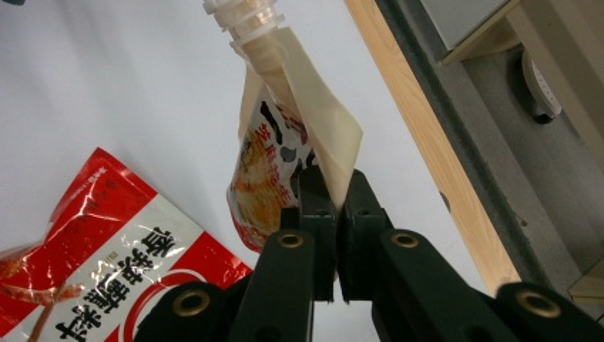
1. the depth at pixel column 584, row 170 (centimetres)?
159.7 centimetres
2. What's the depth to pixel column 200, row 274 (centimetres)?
29.8 centimetres
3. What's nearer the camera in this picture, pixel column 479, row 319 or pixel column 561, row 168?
Pixel column 479, row 319
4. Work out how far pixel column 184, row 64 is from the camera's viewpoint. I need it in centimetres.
36.4 centimetres
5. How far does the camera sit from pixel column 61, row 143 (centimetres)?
29.4 centimetres
